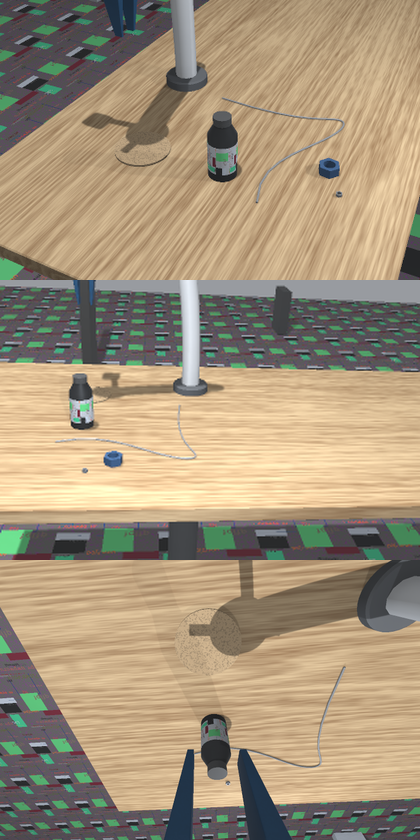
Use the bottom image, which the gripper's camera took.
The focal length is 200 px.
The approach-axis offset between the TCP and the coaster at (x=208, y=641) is 221 millimetres.
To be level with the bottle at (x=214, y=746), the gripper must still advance 145 millimetres.
